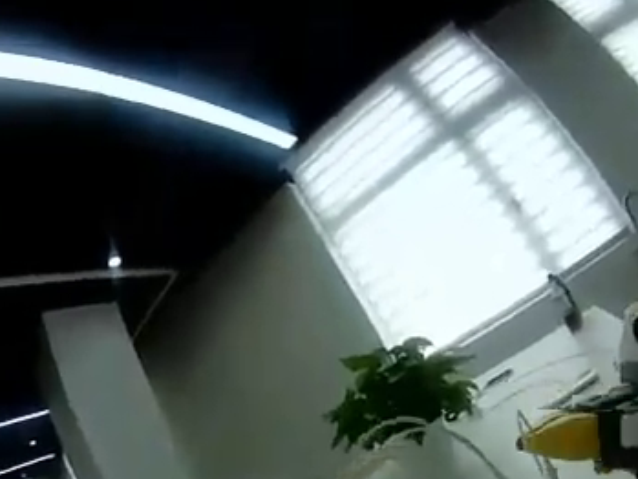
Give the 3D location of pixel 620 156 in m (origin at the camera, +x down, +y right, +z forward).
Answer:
(-0.625, 1.828, 1.832)

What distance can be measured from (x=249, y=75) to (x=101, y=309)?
2046 mm

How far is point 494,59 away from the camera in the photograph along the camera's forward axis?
7.497 ft

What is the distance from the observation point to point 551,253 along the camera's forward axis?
207.6 cm

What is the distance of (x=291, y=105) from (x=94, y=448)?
8.756ft

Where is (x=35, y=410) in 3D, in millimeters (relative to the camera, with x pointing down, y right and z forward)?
(1806, -3408, 3348)

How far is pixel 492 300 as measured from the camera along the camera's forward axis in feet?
7.379

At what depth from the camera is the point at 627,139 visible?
180.1 cm

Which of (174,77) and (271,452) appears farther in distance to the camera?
(271,452)

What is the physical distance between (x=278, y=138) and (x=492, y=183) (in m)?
1.380

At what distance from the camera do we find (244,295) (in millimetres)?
3111

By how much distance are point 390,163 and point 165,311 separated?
255.6cm

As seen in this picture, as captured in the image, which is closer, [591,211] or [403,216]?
[591,211]

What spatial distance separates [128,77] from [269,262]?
185.3 centimetres

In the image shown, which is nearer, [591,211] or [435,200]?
[591,211]

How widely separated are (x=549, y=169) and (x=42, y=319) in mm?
3570

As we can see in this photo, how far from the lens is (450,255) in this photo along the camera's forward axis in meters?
2.405

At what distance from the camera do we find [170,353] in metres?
3.541

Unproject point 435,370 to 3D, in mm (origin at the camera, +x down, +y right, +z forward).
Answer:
(296, 273, 831)

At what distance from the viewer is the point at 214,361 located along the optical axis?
3231mm

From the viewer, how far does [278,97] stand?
2.493 m
